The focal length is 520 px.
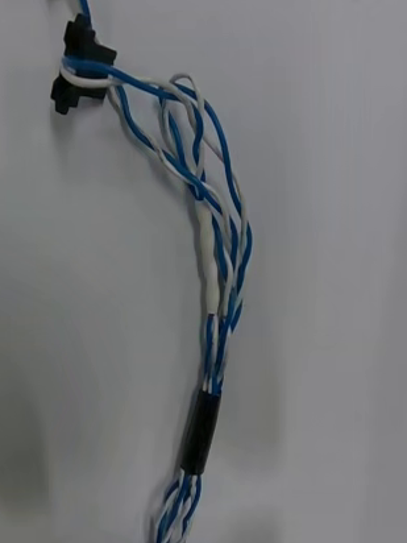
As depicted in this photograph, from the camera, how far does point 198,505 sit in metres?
0.121

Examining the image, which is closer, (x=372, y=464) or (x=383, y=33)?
(x=383, y=33)

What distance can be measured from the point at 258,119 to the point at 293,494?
0.288ft

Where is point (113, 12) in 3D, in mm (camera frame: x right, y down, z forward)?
(-16, -47, 97)

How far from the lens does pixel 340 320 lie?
0.118 meters

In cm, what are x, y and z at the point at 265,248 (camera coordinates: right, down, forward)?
(1.3, -0.5, 11.1)

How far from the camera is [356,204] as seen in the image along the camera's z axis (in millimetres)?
113

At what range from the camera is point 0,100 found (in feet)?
0.316

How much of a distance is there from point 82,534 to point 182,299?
6.1 centimetres

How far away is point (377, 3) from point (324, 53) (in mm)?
14

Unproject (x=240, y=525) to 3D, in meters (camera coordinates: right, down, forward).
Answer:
(0.009, 0.063, 0.124)

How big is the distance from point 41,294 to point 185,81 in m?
0.050

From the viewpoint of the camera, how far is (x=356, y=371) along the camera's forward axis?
12.1 cm

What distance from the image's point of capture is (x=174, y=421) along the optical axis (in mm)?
115

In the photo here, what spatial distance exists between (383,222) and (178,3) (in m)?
0.060

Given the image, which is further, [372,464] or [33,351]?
[372,464]

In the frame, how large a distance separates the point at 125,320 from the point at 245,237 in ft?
0.100

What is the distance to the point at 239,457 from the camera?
0.120 metres

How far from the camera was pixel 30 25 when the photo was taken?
0.312 ft

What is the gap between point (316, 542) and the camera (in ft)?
0.423

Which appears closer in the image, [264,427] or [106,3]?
[106,3]
